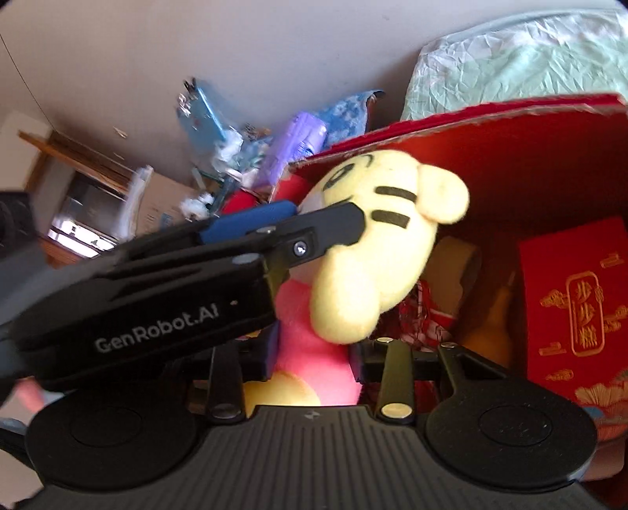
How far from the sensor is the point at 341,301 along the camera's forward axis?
0.109 m

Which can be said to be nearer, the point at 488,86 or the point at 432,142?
the point at 432,142

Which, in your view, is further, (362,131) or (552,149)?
(362,131)

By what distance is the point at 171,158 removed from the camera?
138.9 cm

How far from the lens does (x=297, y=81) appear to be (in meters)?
0.598

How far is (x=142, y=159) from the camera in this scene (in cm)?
154.4

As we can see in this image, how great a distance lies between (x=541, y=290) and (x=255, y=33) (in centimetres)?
64.9

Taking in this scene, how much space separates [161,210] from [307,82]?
29.63 inches

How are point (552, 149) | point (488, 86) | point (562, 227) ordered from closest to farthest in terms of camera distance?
point (552, 149)
point (562, 227)
point (488, 86)

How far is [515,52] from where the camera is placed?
9.22 inches

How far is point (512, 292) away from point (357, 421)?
0.534ft

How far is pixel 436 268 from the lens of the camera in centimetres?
20.0

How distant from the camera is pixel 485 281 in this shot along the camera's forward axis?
0.180 meters

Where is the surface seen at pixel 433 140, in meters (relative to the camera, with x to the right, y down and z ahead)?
(0.065, -0.062, 0.141)

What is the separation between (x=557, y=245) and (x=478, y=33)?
36.3 centimetres

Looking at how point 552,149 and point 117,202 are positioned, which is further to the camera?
point 117,202

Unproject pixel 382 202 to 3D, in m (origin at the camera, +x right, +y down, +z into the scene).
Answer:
(0.030, -0.023, 0.126)

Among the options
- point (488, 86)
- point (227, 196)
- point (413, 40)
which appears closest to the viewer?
point (488, 86)

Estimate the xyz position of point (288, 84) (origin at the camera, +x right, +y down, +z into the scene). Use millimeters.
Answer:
(-60, -409, 617)

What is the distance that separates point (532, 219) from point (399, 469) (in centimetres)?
18.3

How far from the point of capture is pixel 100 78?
29.36 inches

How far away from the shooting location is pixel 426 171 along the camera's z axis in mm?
132

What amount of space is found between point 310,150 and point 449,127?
0.379m
